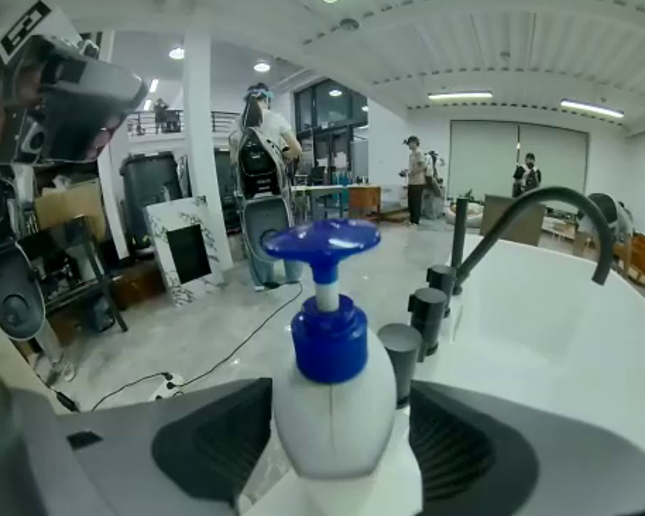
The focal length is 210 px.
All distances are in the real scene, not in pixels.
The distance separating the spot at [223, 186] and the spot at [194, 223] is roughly 104 cm.
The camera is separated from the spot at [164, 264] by 141 cm.
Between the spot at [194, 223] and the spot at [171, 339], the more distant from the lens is the spot at [194, 223].
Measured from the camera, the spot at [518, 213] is 28 cm away.
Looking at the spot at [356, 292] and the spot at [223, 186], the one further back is the spot at [223, 186].
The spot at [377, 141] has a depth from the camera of 616 cm.
